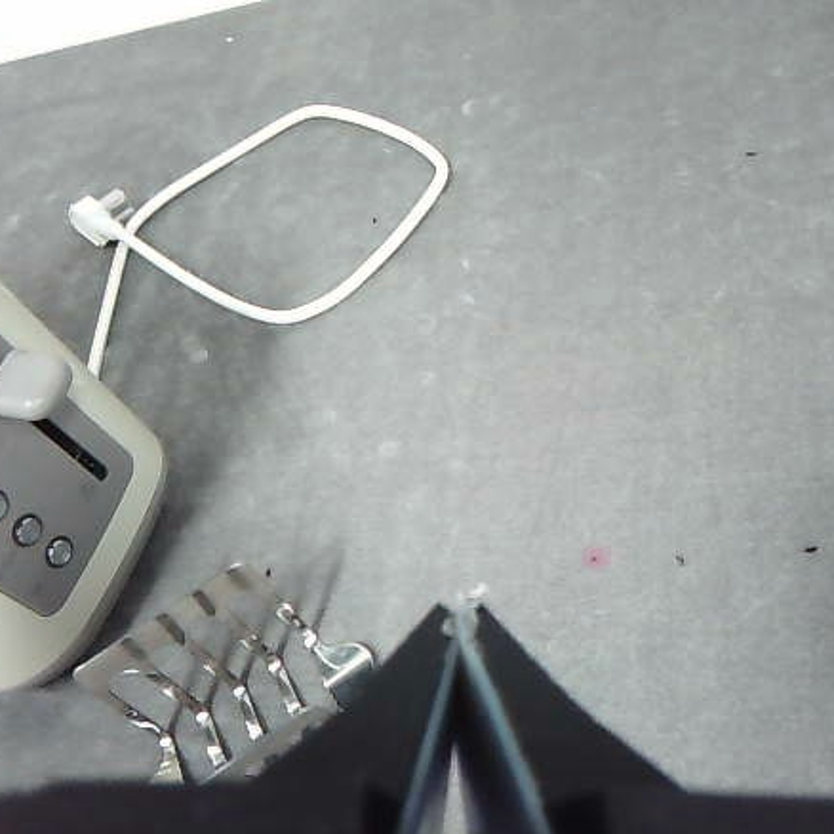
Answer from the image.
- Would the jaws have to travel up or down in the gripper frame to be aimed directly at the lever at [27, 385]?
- Down.
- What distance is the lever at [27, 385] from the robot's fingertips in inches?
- Approximately 10.2 inches.
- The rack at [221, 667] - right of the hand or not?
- No.
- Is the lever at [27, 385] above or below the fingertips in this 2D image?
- Above.
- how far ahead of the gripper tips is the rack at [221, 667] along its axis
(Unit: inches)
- Approximately 8.1 inches.
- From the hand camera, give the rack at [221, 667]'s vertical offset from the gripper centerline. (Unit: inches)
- Down 6.0 inches.
